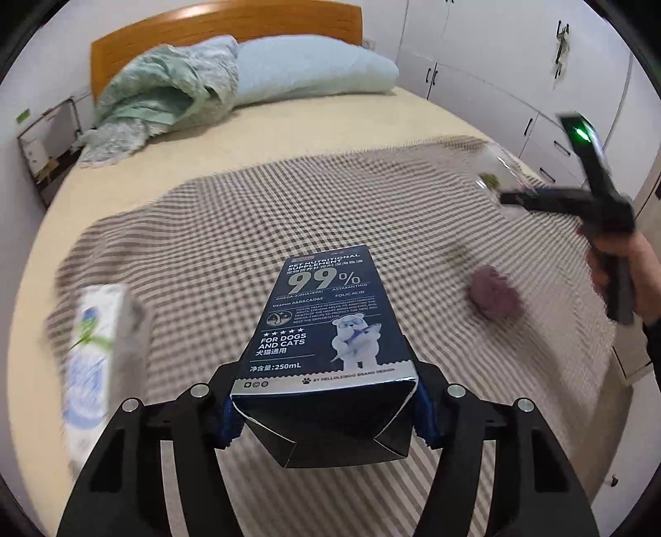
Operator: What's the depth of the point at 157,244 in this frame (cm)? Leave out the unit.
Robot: 31.8
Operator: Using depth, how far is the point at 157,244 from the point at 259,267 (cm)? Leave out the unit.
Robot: 17.2
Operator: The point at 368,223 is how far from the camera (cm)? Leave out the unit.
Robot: 39.9
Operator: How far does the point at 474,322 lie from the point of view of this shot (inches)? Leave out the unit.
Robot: 12.0
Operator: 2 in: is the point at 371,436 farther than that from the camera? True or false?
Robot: True
